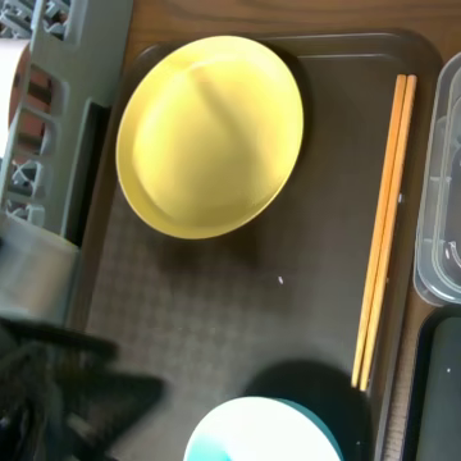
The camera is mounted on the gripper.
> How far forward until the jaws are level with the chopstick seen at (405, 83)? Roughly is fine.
approx. 27 centimeters
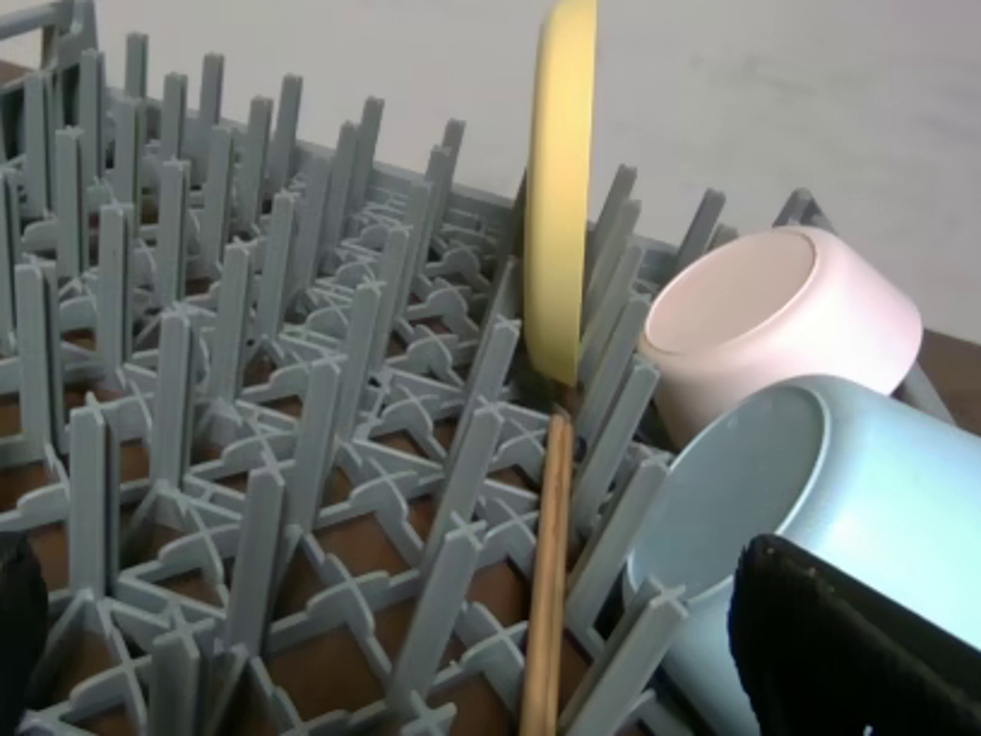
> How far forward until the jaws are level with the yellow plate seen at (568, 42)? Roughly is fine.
approx. 23 centimeters
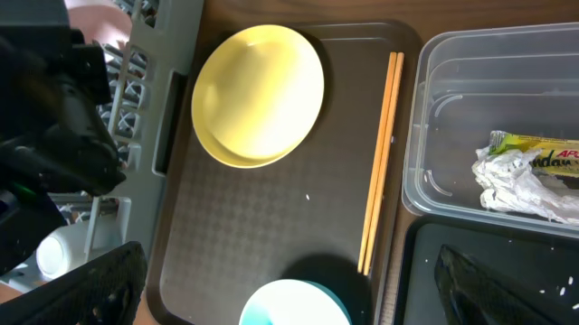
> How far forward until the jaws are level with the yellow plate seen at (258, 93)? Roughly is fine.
approx. 31 centimeters
